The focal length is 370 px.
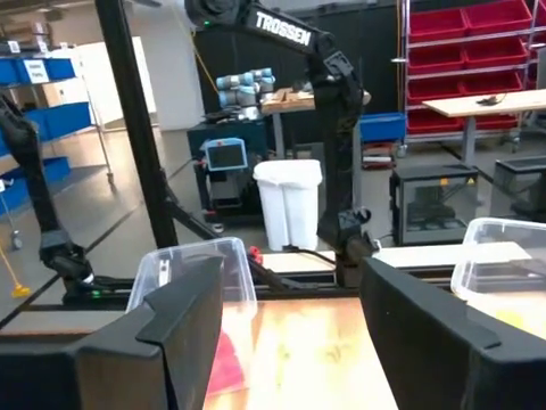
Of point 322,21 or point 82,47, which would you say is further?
point 322,21

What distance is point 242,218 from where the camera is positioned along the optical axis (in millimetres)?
3036

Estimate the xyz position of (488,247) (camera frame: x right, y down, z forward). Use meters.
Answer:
(0.387, 0.077, 0.669)

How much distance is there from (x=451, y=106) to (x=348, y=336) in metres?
2.872

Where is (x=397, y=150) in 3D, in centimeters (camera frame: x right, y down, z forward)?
(132.8, -57.7, 397.0)

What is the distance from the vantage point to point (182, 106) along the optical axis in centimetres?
539.5

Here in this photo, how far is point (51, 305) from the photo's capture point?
2314mm

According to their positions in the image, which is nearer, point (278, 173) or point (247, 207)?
point (278, 173)

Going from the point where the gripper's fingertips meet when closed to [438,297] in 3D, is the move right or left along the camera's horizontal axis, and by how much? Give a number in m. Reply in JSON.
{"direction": "right", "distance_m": 0.028}

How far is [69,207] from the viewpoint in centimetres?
394.3

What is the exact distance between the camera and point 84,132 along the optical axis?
4563 mm

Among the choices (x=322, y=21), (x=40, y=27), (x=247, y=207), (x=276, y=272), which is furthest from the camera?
(x=322, y=21)

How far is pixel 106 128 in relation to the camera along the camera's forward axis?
4.905 metres

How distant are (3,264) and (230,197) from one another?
193.7 cm

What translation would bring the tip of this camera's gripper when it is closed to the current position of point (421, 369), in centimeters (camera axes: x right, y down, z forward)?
(2.3, 1.4, -3.5)

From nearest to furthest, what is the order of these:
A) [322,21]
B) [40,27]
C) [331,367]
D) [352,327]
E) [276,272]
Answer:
[331,367] → [352,327] → [276,272] → [40,27] → [322,21]

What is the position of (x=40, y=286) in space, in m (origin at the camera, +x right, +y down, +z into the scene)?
(-1.663, 0.581, 2.549)

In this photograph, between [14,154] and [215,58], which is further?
[215,58]

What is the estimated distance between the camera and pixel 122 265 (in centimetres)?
266.4

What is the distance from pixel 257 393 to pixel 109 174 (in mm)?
4698

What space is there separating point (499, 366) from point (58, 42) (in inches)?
196.41

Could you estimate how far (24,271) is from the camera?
2.777 m

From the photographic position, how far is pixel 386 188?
3424 mm

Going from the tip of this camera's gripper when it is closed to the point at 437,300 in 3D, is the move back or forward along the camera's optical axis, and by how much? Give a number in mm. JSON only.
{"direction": "back", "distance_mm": 31}

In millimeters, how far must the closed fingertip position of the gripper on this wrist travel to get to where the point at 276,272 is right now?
728

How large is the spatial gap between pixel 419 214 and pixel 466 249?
76.48 inches

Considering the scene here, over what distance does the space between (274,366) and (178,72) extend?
5292 millimetres
